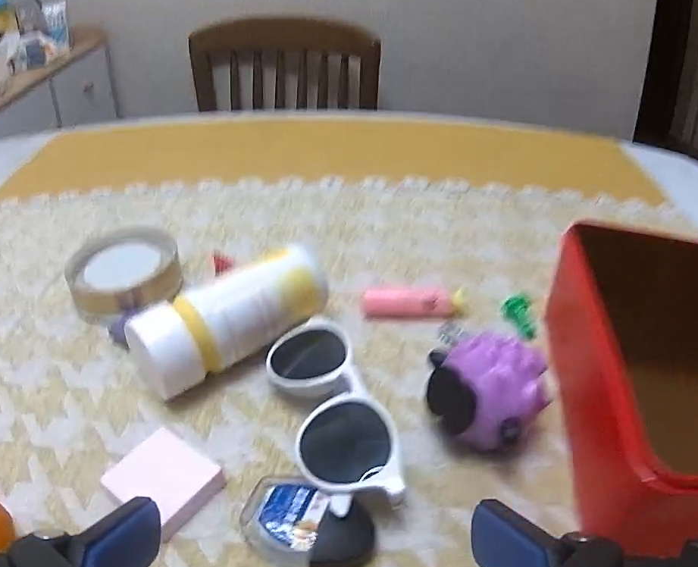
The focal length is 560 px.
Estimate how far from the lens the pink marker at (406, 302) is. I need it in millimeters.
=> 327 mm
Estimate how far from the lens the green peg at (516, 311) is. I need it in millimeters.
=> 328 mm
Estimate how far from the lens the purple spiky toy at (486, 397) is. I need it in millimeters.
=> 232 mm
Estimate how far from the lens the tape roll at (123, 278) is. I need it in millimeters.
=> 333 mm
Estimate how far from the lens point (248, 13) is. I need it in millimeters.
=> 1155 mm
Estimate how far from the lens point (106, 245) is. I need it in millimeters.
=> 363 mm
